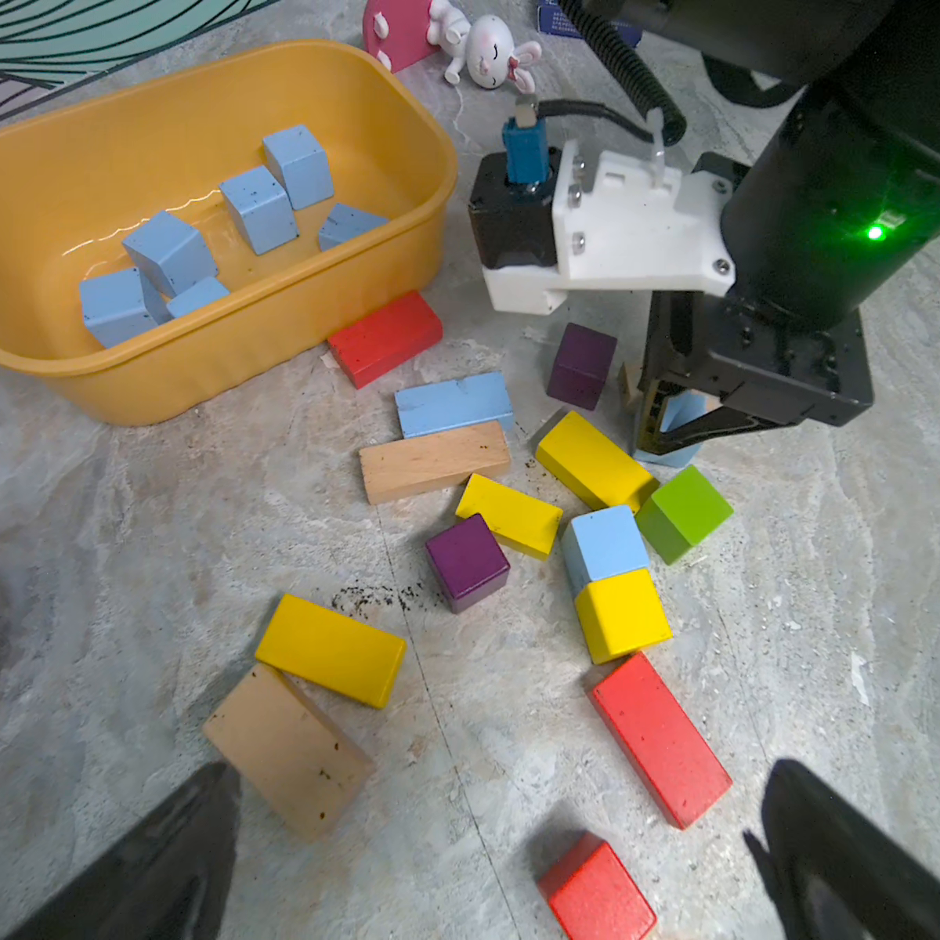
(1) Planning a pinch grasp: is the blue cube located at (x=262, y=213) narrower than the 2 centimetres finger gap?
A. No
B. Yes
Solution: A
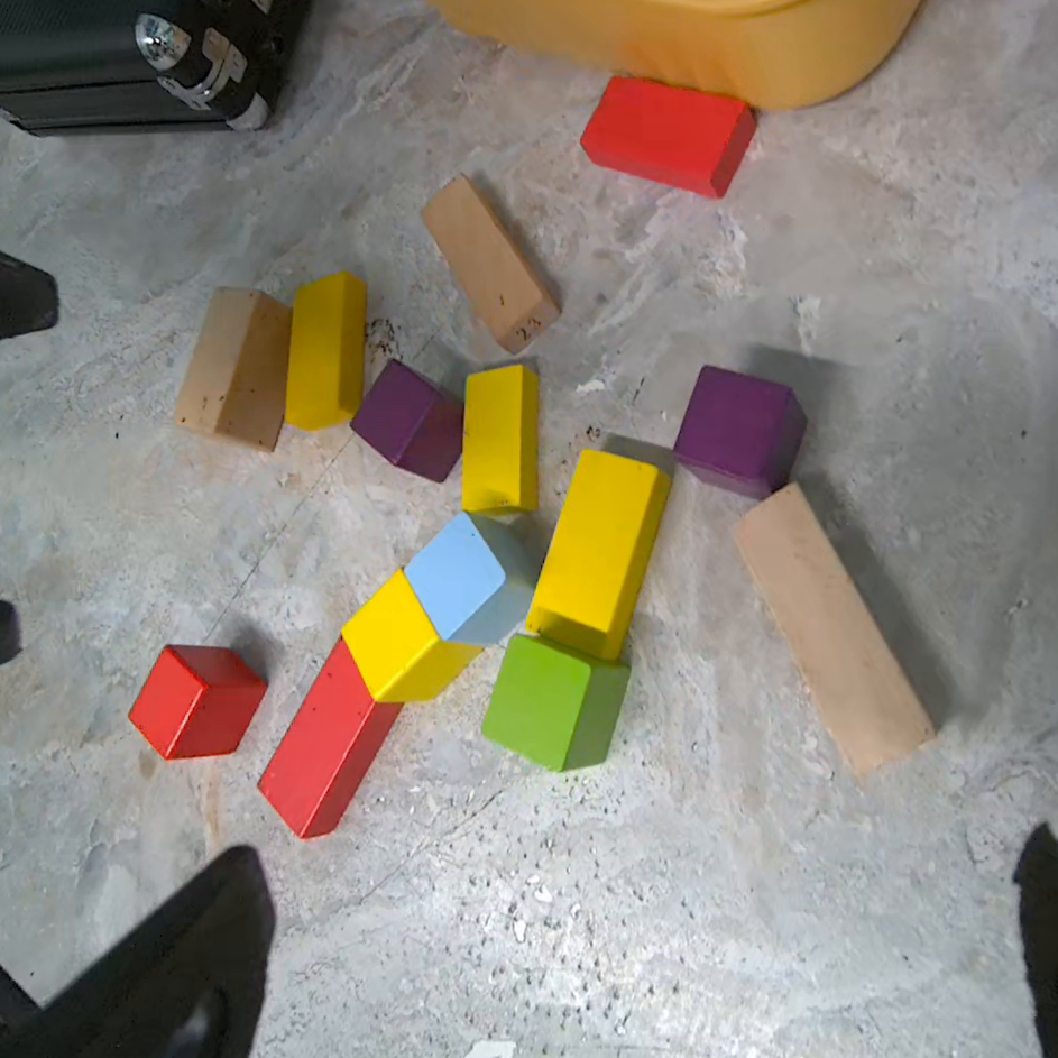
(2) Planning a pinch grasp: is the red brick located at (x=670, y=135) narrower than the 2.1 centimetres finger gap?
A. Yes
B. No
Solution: B
